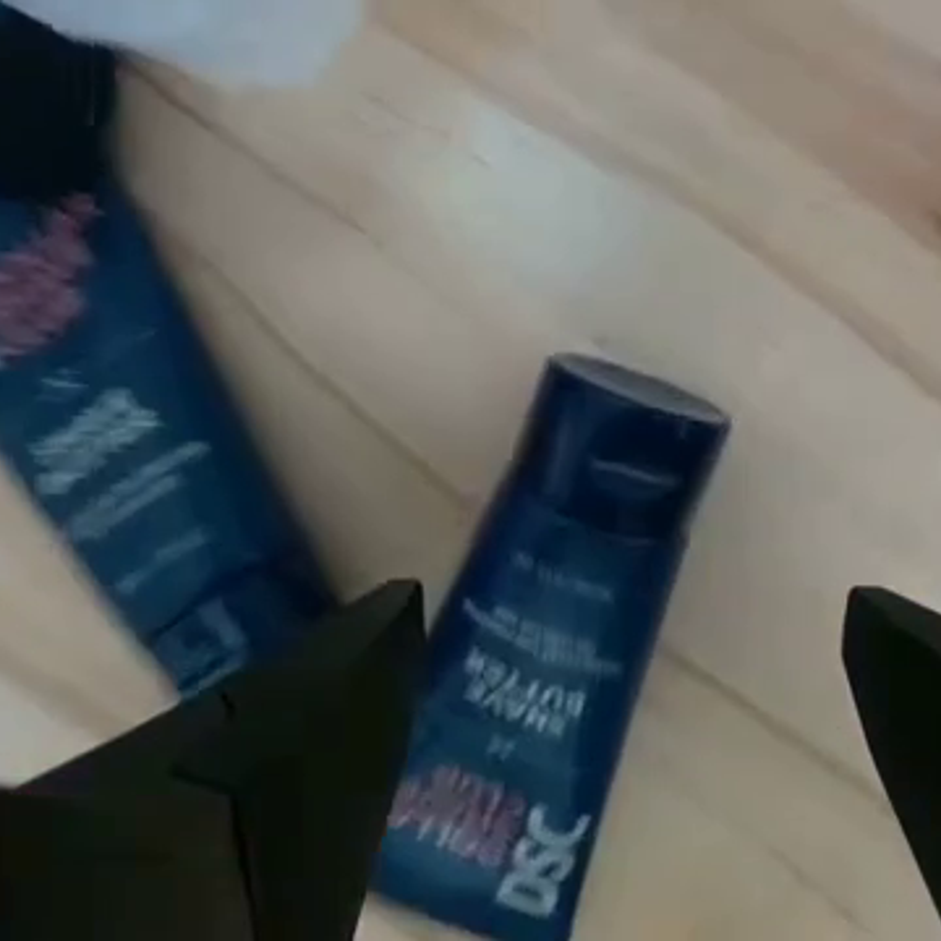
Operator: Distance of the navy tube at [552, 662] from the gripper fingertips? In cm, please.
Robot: Around 1.4 centimetres to the navy tube at [552, 662].
